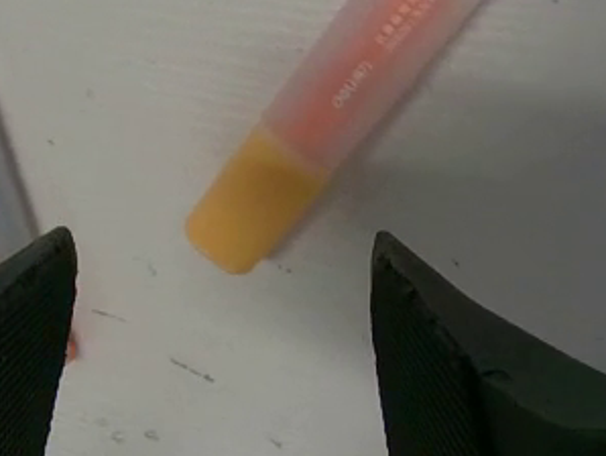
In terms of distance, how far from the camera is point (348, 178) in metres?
0.215

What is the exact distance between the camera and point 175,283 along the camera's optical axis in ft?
0.835

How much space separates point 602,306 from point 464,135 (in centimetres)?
5.7

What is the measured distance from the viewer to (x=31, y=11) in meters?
0.223

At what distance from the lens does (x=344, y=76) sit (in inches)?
7.33

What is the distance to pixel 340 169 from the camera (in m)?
0.214

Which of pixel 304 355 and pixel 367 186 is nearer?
pixel 367 186

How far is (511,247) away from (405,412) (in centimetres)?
10.3

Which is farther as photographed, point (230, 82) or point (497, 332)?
point (230, 82)

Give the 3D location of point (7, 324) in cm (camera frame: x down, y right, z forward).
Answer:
(1.3, -4.0, 10.8)

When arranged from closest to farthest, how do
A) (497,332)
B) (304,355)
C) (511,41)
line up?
(497,332), (511,41), (304,355)

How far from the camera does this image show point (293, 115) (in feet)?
0.641

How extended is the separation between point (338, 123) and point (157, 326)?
11.0 centimetres

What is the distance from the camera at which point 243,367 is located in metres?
0.262

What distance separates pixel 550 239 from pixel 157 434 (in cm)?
16.1

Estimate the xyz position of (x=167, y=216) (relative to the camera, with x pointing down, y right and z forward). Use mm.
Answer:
(-4, -42, 242)

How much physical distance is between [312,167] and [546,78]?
5.9 centimetres

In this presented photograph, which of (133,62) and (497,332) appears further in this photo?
(133,62)

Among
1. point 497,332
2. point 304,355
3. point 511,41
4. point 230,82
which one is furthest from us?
point 304,355

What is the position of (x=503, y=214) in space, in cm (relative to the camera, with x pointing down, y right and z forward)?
(-0.4, 5.0, 20.5)

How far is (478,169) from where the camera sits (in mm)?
201

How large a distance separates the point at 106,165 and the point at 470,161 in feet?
0.358

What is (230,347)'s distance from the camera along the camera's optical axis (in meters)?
0.259
